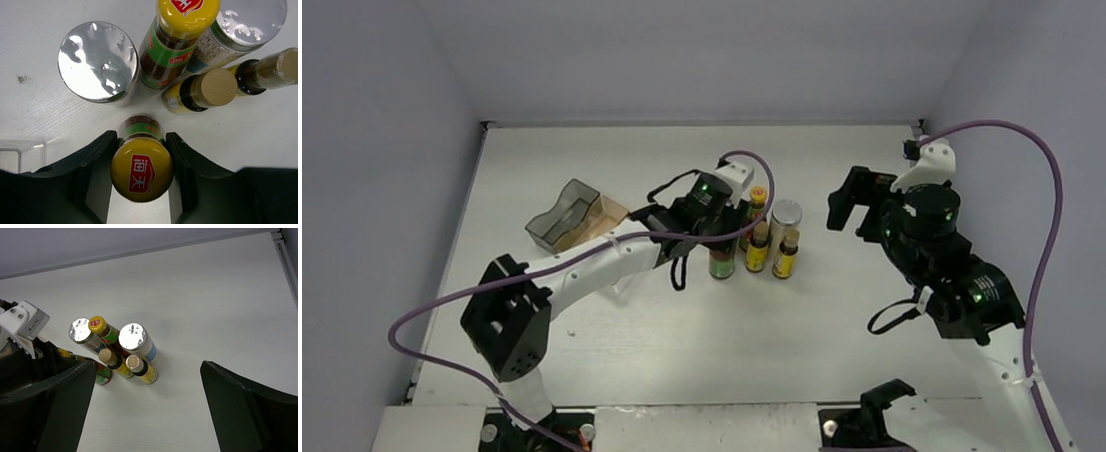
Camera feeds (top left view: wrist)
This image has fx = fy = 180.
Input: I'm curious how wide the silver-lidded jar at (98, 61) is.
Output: 2.2 inches
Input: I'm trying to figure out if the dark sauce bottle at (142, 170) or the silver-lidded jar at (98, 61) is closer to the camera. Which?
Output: The dark sauce bottle
